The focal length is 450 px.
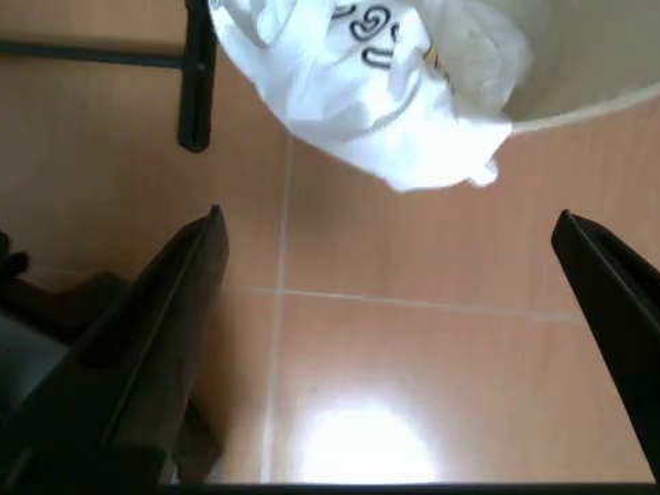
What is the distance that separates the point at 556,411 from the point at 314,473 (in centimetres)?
38.1

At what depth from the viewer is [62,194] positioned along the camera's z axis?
71.2 cm

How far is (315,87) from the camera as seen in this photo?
1.125ft

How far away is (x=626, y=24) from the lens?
0.42 metres

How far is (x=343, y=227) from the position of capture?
26.28 inches

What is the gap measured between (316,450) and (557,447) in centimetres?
36.6

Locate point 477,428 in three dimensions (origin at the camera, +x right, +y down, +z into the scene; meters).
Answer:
(0.225, 0.275, 0.664)

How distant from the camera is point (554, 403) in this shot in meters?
0.65

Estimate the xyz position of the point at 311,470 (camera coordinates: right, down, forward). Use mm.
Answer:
(-27, 347, 694)

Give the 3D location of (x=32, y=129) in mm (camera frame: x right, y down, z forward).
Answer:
(-455, -181, 710)

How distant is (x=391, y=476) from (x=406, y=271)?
31.7 cm

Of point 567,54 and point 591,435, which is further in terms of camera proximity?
point 591,435

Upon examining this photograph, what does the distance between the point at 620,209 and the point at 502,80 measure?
25.8 cm

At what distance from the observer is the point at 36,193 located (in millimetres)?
717

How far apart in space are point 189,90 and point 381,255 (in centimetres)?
36.5

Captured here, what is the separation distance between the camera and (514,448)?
66.0 centimetres

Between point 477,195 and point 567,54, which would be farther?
point 477,195

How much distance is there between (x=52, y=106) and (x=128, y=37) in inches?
6.21

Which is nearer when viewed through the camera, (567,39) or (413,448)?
(567,39)

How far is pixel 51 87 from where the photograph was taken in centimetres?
70.2

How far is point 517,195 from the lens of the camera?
638mm
